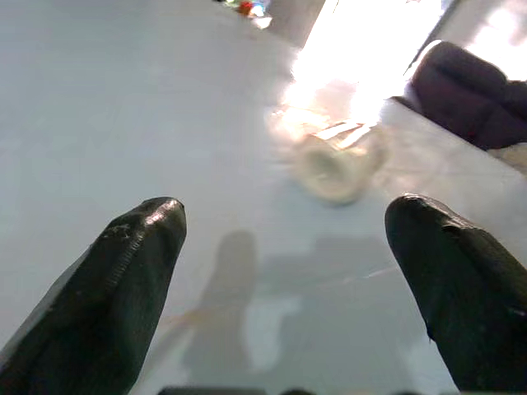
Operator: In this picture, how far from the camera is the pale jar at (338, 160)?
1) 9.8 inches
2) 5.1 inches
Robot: 1
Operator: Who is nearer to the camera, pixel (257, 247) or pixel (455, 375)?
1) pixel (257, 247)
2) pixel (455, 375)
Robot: 2
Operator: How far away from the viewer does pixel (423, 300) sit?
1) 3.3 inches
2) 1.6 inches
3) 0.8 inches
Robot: 1
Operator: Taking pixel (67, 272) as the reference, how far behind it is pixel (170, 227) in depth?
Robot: 1.1 inches
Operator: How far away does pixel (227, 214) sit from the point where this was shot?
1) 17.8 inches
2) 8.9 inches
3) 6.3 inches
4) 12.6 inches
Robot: 2
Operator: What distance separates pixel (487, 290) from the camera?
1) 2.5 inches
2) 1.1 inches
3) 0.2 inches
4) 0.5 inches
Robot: 1
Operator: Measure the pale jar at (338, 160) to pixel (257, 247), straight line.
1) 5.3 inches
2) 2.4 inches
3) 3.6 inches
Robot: 3
